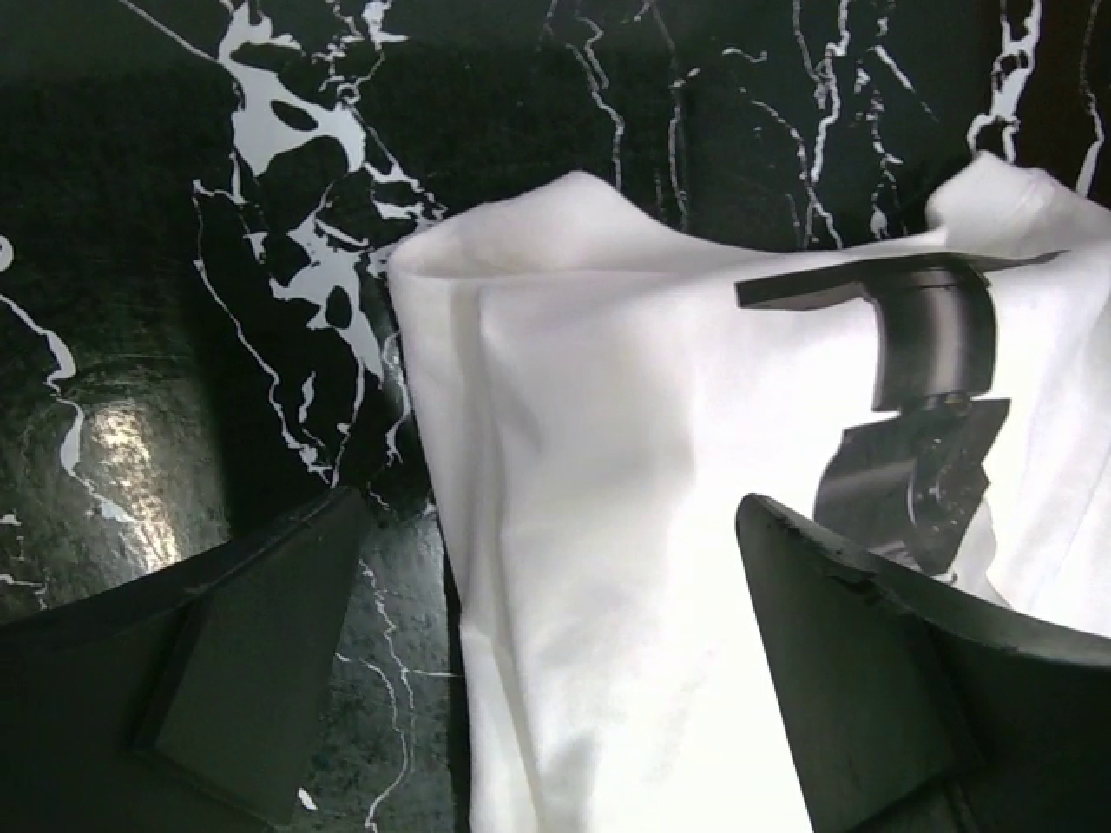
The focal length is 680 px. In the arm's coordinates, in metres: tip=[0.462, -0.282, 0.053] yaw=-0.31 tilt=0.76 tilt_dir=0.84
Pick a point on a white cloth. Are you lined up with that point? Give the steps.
White cloth: pixel (603, 403)
Going straight down, the gripper lands at: (541, 504)
Gap right in the picture: about 0.013 m
Gap up in the picture: about 0.023 m
Picture right, in the arm's axes = (cos(yaw), sin(yaw)) = (cos(-0.31), sin(-0.31)) = (0.952, -0.305)
Picture up, in the arm's axes = (-sin(yaw), cos(yaw)) = (0.305, 0.952)
Move = gap right * picture right + gap up * picture up = 0.013 * (0.952, -0.305) + 0.023 * (0.305, 0.952) = (0.019, 0.018) m
Target = tip + move = (0.462, -0.282) + (0.019, 0.018) = (0.481, -0.264) m
Distance to move = sqrt(0.019^2 + 0.018^2) = 0.026 m
Lined up (within 0.02 m)? 0.026 >= 0.02, so no
